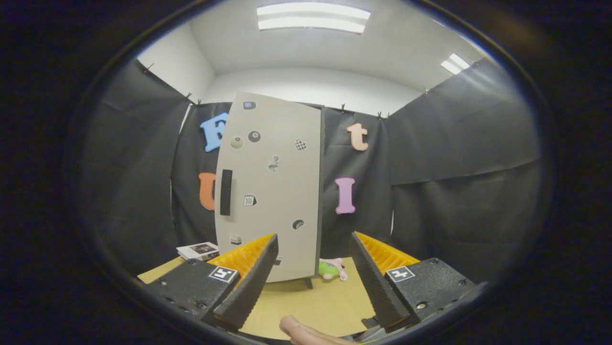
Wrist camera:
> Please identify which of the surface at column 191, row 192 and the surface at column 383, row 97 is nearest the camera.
the surface at column 191, row 192
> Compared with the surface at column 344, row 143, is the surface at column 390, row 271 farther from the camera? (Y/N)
N
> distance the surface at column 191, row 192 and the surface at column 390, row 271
approx. 1.226 m
